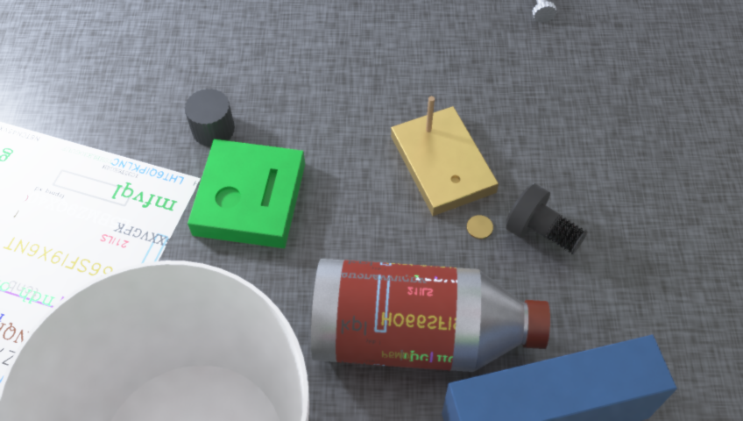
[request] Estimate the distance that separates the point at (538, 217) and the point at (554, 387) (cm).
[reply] 13.5cm
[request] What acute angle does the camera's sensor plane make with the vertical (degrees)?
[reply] 59 deg
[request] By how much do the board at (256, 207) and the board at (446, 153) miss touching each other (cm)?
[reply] 6.9cm
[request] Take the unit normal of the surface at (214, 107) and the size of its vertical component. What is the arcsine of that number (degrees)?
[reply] 90 deg
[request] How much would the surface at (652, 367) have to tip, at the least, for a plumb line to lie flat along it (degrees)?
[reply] 90 deg
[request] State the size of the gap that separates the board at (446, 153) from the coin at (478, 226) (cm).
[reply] 1.2cm
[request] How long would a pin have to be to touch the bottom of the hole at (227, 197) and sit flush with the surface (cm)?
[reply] 0.3cm
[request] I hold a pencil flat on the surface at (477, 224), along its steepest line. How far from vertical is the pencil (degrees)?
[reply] 90 deg
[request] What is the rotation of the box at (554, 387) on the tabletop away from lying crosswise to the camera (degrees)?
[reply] 14 deg
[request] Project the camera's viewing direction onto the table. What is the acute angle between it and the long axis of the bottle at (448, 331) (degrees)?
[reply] 85 deg
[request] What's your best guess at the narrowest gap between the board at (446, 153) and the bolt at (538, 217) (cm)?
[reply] 2.3cm
